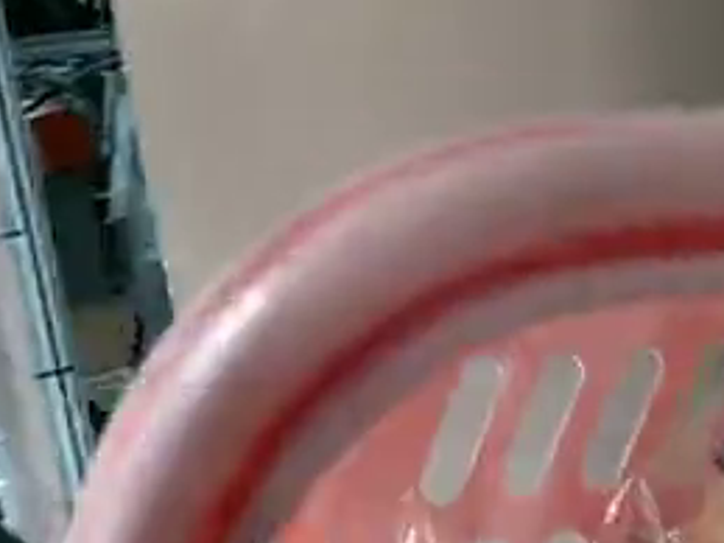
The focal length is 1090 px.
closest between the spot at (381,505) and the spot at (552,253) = The spot at (552,253).
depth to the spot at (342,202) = 8.8 cm.
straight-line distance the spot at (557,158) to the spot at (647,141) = 0.7 cm.
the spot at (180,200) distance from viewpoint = 113.0 cm.
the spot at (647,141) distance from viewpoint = 8.6 cm.
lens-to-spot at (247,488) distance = 8.1 cm.
